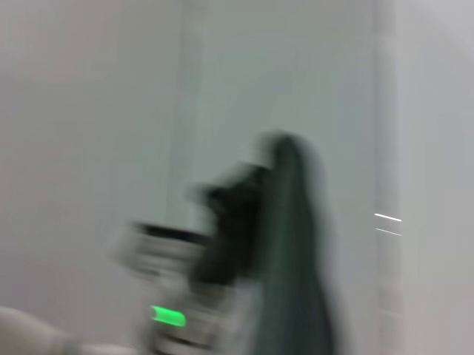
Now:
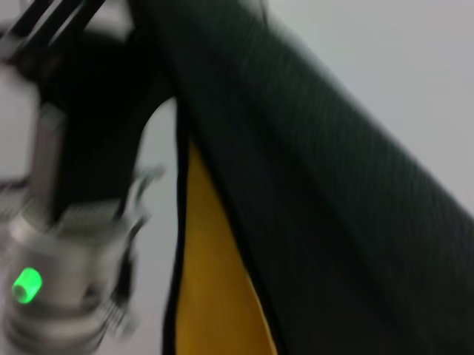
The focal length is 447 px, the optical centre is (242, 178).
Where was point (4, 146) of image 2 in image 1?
[160, 193]
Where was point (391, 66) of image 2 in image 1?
out of view
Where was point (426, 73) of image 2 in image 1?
out of view
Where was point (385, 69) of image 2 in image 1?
out of view
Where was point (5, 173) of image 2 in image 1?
[154, 214]
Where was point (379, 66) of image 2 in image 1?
out of view
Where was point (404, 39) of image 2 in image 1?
out of view
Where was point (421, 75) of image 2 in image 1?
out of view
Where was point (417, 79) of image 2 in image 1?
out of view
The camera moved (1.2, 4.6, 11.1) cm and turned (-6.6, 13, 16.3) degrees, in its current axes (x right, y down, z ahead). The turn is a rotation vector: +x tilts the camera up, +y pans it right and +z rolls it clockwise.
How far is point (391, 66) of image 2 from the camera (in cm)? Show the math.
In image 1: out of view, so can't triangulate
Estimated depth ≈ 54.0 cm
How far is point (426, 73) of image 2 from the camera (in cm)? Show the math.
In image 1: out of view, so can't triangulate
Estimated depth ≈ 49.8 cm
